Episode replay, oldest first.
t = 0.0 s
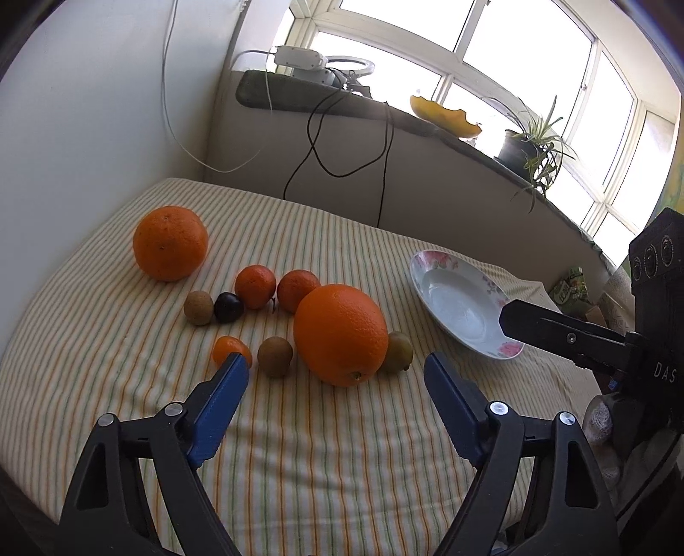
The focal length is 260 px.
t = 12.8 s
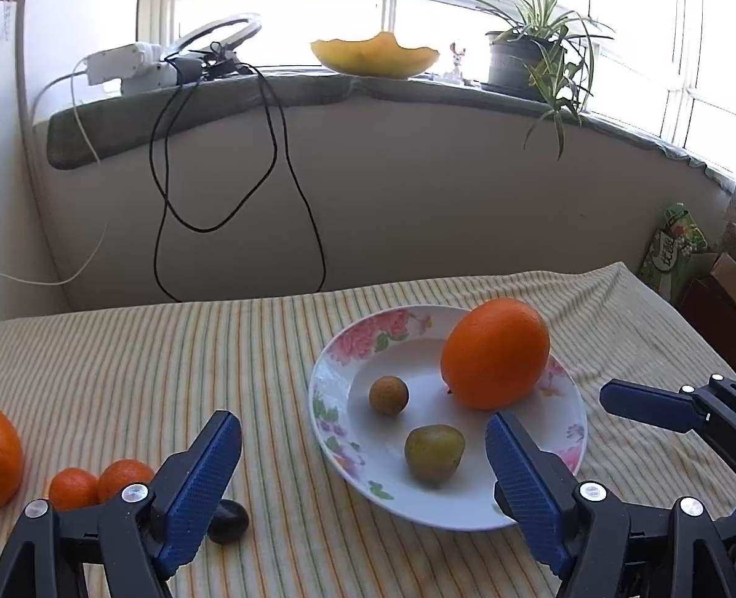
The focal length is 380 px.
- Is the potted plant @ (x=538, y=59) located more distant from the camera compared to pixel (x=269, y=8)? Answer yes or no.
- No.
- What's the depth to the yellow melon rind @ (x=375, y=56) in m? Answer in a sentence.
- The distance between the camera and the yellow melon rind @ (x=375, y=56) comes out to 0.402 m.
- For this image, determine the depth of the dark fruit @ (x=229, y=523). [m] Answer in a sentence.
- Measured from the camera, the dark fruit @ (x=229, y=523) is 0.155 m away.
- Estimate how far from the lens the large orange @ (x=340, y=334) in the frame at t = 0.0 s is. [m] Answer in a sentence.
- The camera is separated from the large orange @ (x=340, y=334) in the frame at t = 0.0 s by 0.152 m.
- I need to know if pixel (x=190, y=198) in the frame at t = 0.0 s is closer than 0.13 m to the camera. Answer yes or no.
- No.
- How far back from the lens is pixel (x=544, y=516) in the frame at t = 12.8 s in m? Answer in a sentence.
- Pixel (x=544, y=516) in the frame at t = 12.8 s appears at a camera distance of 0.067 m.
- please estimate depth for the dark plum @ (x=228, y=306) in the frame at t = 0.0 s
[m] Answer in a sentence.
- In camera coordinates, the dark plum @ (x=228, y=306) in the frame at t = 0.0 s has a depth of 0.189 m.
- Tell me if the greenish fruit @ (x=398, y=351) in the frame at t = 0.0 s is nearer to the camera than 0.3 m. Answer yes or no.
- Yes.
